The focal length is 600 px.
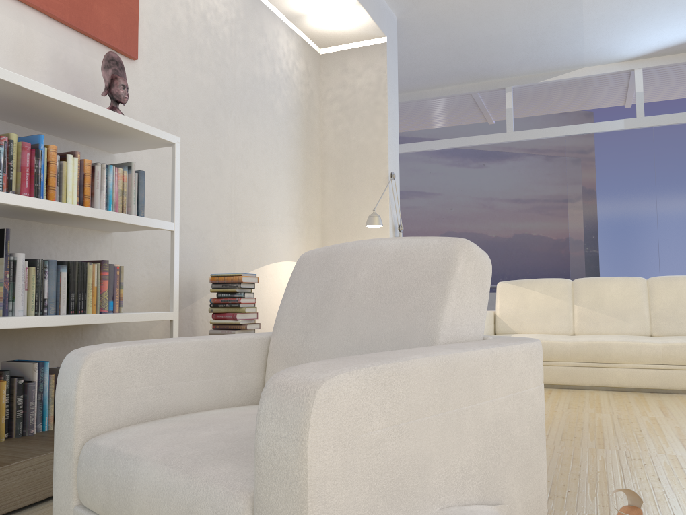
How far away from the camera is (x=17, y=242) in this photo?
2.78m

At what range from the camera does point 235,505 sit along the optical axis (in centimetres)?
99

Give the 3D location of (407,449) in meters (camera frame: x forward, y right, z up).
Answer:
(1.05, 0.11, -0.34)

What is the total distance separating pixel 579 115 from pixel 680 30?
8.60 m

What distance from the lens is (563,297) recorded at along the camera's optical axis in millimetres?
5095

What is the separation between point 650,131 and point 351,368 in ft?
24.5

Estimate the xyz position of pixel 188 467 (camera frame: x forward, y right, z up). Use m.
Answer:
(1.11, -0.29, -0.39)

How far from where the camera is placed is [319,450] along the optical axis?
90 centimetres

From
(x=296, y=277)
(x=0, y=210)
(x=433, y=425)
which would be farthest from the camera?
(x=0, y=210)

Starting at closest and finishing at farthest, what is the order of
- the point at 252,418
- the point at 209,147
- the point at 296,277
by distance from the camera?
1. the point at 252,418
2. the point at 296,277
3. the point at 209,147

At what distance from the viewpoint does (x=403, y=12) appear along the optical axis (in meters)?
6.04

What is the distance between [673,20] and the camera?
20.6 feet

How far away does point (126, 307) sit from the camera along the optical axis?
342 centimetres

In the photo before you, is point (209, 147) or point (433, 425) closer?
point (433, 425)

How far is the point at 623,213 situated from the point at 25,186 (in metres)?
6.79

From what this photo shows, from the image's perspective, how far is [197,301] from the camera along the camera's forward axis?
13.2 ft

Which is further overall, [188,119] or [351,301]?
[188,119]

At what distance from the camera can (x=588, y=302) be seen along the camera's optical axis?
5.00 m

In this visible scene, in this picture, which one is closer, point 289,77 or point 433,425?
point 433,425

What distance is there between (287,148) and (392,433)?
452 centimetres

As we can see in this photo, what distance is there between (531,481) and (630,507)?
0.47 metres

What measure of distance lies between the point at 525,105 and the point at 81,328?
24.2ft

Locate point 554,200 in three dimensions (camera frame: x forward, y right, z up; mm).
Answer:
(13856, 4907, 1313)
